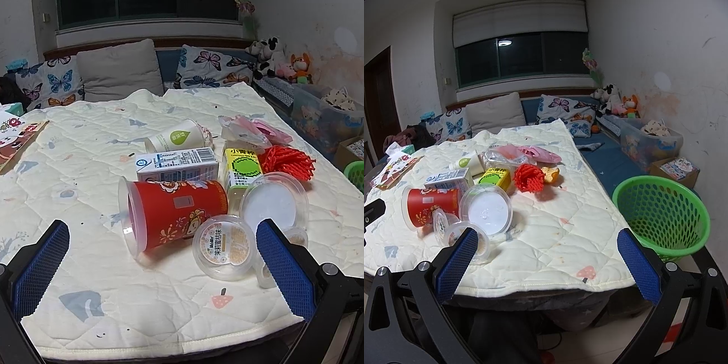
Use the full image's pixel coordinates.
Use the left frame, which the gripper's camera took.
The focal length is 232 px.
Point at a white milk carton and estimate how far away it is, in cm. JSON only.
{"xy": [176, 164], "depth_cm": 29.2}
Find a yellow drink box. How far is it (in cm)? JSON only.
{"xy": [241, 170], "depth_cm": 30.4}
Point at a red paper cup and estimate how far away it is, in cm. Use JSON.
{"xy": [180, 213], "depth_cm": 22.9}
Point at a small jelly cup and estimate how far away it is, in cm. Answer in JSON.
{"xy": [224, 245], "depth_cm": 22.7}
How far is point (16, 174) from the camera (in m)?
0.40
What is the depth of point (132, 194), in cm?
22.2
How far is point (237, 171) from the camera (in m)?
0.30
